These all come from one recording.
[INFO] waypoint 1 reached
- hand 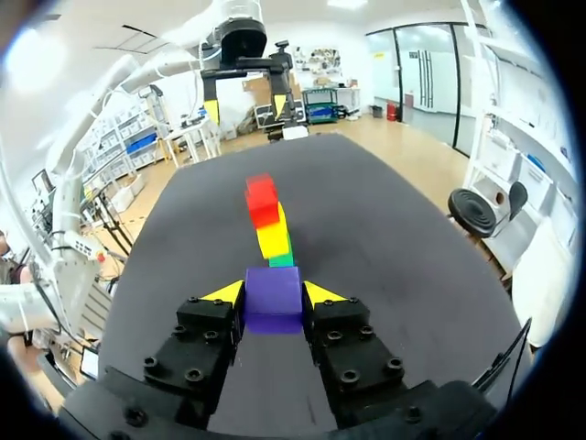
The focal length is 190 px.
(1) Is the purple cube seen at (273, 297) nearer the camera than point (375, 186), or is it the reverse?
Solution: the purple cube seen at (273, 297)
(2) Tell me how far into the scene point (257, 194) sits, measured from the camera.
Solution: 0.21 m
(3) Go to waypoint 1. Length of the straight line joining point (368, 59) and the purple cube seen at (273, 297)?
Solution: 5.46 m
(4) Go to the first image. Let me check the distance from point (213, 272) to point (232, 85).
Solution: 4.29 m
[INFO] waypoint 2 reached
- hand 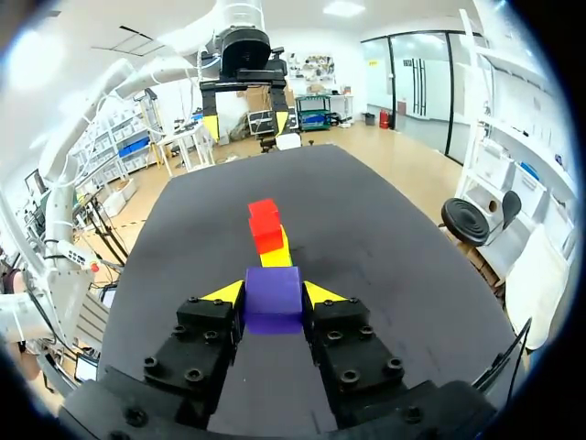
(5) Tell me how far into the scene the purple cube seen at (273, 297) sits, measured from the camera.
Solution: 0.09 m
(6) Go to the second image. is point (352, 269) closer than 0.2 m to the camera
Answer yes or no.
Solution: no
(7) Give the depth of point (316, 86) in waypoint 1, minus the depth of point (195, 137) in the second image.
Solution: 1.58 m
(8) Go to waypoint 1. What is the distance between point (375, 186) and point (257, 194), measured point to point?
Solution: 0.30 m
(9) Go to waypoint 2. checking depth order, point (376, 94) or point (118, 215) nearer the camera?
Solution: point (118, 215)
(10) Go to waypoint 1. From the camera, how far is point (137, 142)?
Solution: 3.44 m
